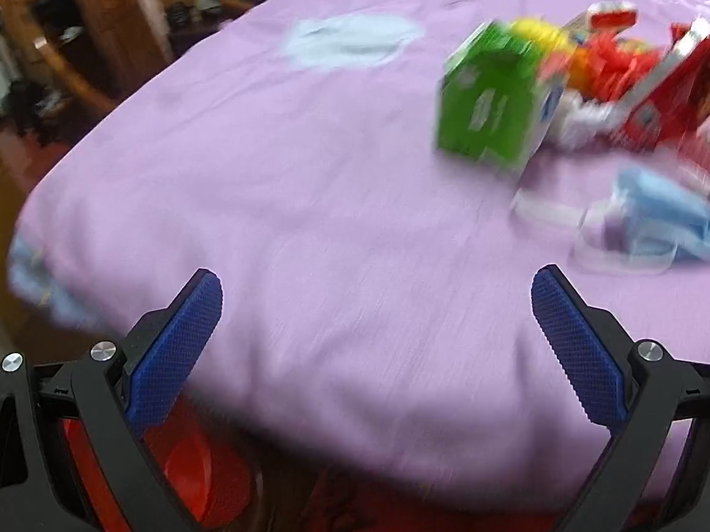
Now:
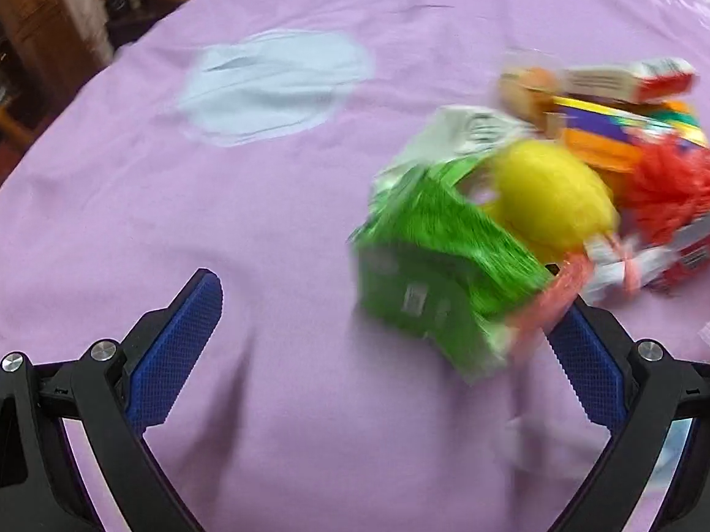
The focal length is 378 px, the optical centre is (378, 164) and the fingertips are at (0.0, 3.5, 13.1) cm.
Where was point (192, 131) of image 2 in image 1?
[293, 66]
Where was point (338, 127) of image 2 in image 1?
[401, 62]
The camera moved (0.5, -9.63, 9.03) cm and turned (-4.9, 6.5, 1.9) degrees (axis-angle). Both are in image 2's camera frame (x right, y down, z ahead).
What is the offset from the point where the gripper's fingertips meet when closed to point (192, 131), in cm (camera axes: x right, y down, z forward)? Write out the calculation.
Match in image 1: (293, 66)
Lens distortion: large, but it mostly cancels out here
Without the rotation = (293, 66) rotated by (4.9, -6.5, -1.9) degrees = (240, 30)
Parallax in y = 30 − 131 = -101 px
Pixels from centre = 30 − 164 = -134 px
Depth = (focal length × move down − pixels from centre × move ahead) ÷ parallax = (378 × (-9.63) − (-134) × 9.03) ÷ (-101) = (-3640.14 − (-1210.02)) ÷ (-101) = -2430.12 ÷ (-101) = 24.1 cm
Right of the camera ≈ -13.1 cm
Down from the camera ≈ -2.3 cm
From the fingertips = (right, down, depth) − fingertips = (-13.1, -2.3, 24.1) − (0.0, 3.5, 13.1) = (-13.1, -5.8, 11.0) cm
Between the fingers? no
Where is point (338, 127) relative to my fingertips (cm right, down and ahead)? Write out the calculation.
Match in image 1: (401, 62)
Lens distortion: small
Without the rotation = (401, 62) rotated by (4.9, -6.5, -1.9) degrees = (354, 26)
Parallax in y = 26 − 127 = -101 px
Pixels from centre = 26 − 164 = -138 px
Depth = (focal length × move down − pixels from centre × move ahead) ÷ parallax = (378 × (-9.63) − (-138) × 9.03) ÷ (-101) = (-3640.14 − (-1246.14)) ÷ (-101) = -2394 ÷ (-101) = 23.7 cm
Right of the camera = (x − centre x) × depth ÷ focal length = (338 − 378) × 23.7 ÷ 378 = -2.5 cm
Down from the camera = (y − centre y) × depth ÷ focal length = (127 − 164) × 23.7 ÷ 378 = -2.3 cm
From the fingertips = (right, down, depth) − fingertips = (-2.5, -2.3, 23.7) − (0.0, 3.5, 13.1) = (-2.5, -5.8, 10.6) cm
Between the fingers? no
